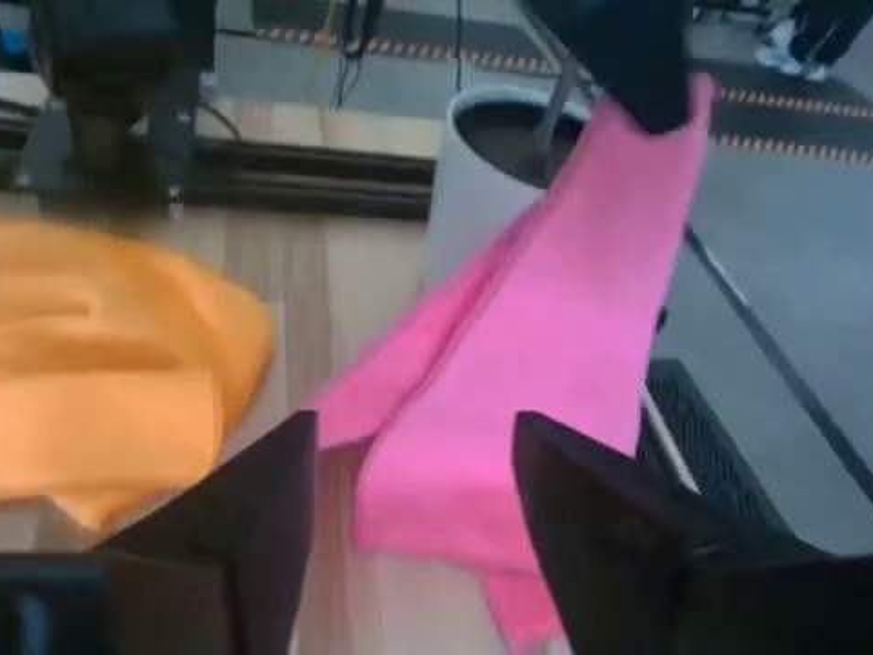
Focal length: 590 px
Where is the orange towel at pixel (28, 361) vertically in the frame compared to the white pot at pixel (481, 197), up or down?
Down
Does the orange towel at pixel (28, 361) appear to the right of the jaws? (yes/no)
No
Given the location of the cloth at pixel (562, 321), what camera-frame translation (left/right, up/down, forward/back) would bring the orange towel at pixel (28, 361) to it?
Right: 0.251 metres / up: 0.020 metres / back: 0.155 metres
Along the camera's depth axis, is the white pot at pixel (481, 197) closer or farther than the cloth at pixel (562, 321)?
Farther
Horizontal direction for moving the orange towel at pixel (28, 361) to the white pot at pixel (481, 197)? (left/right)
Right
